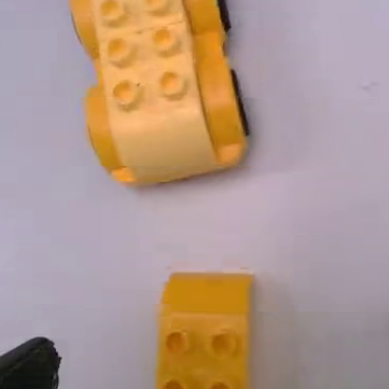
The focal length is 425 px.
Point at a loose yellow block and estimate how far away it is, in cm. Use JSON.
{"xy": [205, 374], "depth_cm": 14.3}
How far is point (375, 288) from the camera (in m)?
0.17
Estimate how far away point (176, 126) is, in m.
0.14
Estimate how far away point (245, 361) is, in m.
0.14
